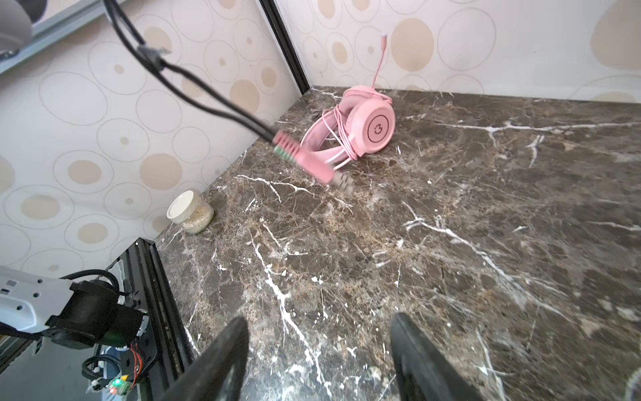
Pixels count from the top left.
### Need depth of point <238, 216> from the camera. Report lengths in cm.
From the viewpoint of this photo, point <238, 216> is 55.3cm away.

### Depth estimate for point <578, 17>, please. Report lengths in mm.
Along the camera's viewing axis, point <578, 17> is 324mm out.

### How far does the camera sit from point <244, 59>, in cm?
From the lens, point <244, 59> is about 71.6cm away.

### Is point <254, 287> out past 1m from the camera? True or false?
false

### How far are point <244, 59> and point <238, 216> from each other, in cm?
Straight-line distance, point <244, 59> to point <238, 216>: 48.5cm.

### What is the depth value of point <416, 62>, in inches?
The distance from the camera to point <416, 62> is 20.7in.

